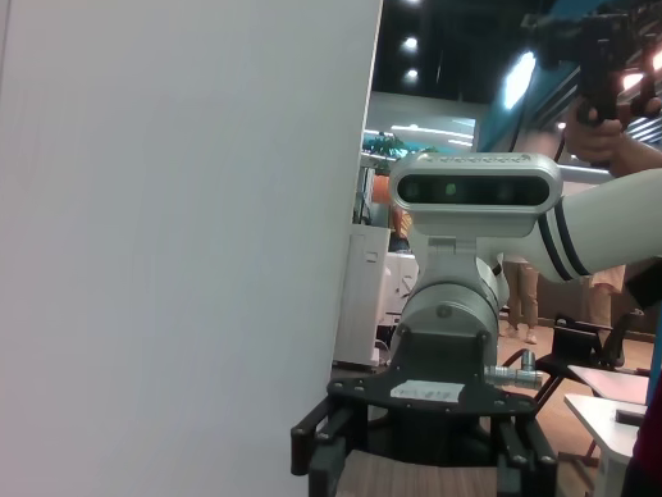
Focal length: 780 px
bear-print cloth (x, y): no bear-print cloth in this image
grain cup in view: nope
